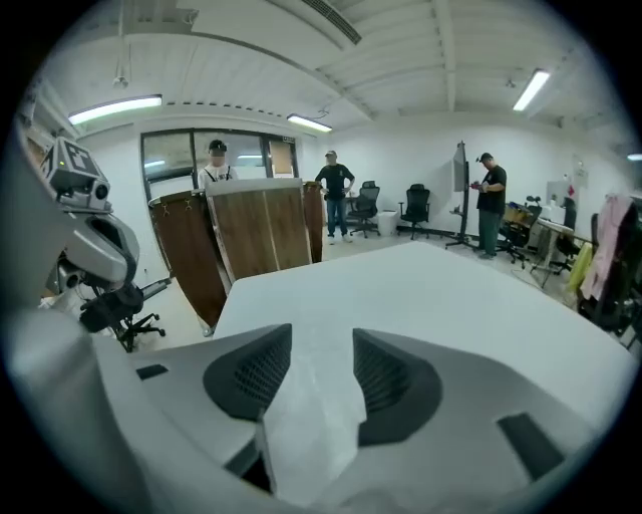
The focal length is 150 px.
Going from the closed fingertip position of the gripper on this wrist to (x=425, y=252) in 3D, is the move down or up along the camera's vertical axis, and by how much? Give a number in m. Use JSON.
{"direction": "up", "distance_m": 0.061}

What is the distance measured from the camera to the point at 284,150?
342.5 centimetres

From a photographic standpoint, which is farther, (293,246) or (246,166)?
(246,166)

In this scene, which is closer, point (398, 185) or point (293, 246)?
point (293, 246)

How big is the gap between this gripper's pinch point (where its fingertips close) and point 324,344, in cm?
10.3

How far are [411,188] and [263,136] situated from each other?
3620mm

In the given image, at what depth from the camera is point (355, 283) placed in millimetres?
303

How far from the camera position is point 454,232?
8.535 ft

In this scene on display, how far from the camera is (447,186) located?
94.62 inches

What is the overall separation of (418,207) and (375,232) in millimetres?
1100

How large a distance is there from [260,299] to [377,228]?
3567 mm

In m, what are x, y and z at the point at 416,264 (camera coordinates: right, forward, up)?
(0.231, 0.340, -0.023)

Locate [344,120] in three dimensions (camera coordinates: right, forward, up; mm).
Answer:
(516, 2966, 3293)

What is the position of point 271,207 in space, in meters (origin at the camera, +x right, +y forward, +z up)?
(-0.381, 1.045, 0.351)

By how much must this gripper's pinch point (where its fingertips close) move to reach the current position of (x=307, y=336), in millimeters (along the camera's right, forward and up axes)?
(-16, 93, -63)

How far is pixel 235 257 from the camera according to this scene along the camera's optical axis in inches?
36.60

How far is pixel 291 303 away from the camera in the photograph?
26.8 cm

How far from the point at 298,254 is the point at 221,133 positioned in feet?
10.926

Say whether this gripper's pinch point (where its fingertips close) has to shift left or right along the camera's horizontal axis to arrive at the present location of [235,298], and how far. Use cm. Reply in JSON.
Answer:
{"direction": "left", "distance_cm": 18.0}

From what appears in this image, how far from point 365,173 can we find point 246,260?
3581 mm

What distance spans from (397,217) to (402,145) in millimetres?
1641

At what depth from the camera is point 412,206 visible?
2899 millimetres

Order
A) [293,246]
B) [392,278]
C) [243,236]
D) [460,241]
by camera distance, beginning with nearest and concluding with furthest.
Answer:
[392,278] → [243,236] → [293,246] → [460,241]

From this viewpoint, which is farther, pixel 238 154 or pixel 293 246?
pixel 238 154

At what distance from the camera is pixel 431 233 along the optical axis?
114.69 inches

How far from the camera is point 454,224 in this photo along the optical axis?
8.370 feet

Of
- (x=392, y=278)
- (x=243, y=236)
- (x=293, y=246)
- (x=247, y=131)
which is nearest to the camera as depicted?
(x=392, y=278)
